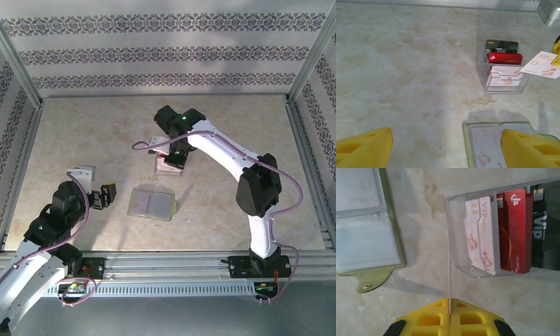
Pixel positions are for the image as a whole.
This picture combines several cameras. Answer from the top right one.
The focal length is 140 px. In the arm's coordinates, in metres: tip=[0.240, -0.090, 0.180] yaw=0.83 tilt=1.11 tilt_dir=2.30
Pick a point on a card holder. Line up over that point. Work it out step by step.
Card holder: pixel (466, 140)
Going straight down, the gripper lands at: (427, 165)
Offset right in the image ≈ 0.072 m
Offset up in the image ≈ 0.044 m
Image right, in the arm's axes = (cos(yaw), sin(yaw)) = (cos(0.83), sin(0.83)) = (0.675, 0.738)
Image up, in the arm's axes = (-sin(yaw), cos(yaw)) = (-0.738, 0.675)
Move = offset right × image right + offset up × image up = 0.072 × (0.675, 0.738) + 0.044 × (-0.738, 0.675) = (0.016, 0.083) m
New position = tip + move = (0.240, -0.090) + (0.016, 0.083) = (0.256, -0.007) m
Length of the move = √(0.016² + 0.083²) = 0.085 m
Lined up to begin with (within 0.02 m)? 0.085 ≥ 0.02, so no
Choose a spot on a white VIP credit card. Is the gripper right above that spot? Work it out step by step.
White VIP credit card: pixel (542, 66)
Going straight down, the gripper lands at: (427, 165)
Offset right in the image ≈ 0.186 m
Offset up in the image ≈ 0.146 m
Image right, in the arm's axes = (cos(yaw), sin(yaw)) = (cos(0.83), sin(0.83)) = (0.675, 0.738)
Image up, in the arm's axes = (-sin(yaw), cos(yaw)) = (-0.738, 0.675)
Move = offset right × image right + offset up × image up = 0.186 × (0.675, 0.738) + 0.146 × (-0.738, 0.675) = (0.018, 0.236) m
New position = tip + move = (0.240, -0.090) + (0.018, 0.236) = (0.258, 0.146) m
Length of the move = √(0.018² + 0.236²) = 0.237 m
Lined up (within 0.02 m)? 0.237 ≥ 0.02, so no
